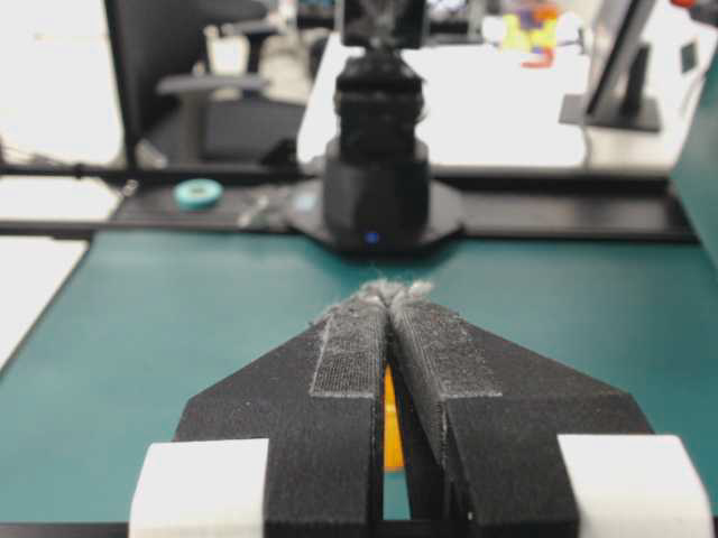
the point at 233,54 depth from viewpoint	83.1 inches
the point at 691,399 depth beyond the point at 449,388	17.2 inches
the point at 519,117 depth (from camera)	45.9 inches
nearer item, the point at 300,521 vs the point at 121,201	the point at 300,521
the point at 701,396 z-depth	21.2 inches
Distance (the point at 701,396, the point at 449,388)	20.0 inches
